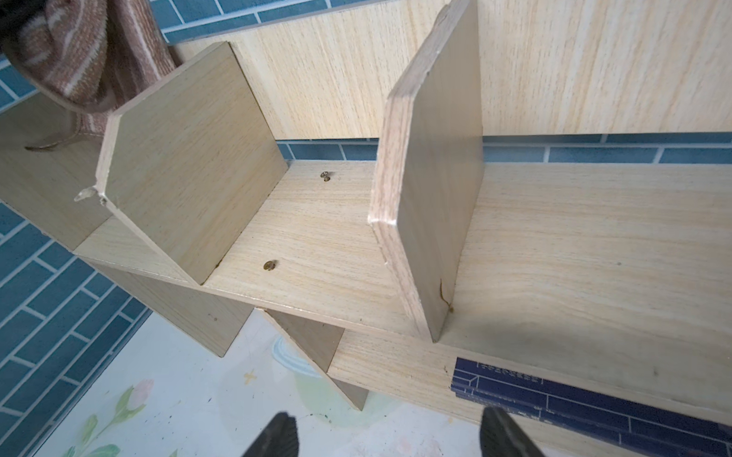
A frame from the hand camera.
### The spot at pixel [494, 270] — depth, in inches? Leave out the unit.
7.4

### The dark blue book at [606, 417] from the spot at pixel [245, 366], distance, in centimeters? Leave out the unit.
46.3

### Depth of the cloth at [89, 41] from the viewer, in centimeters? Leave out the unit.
22.4

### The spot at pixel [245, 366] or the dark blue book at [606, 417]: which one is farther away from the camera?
spot at pixel [245, 366]

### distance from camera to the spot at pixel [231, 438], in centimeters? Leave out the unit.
42.3

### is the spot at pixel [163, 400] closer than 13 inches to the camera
No.

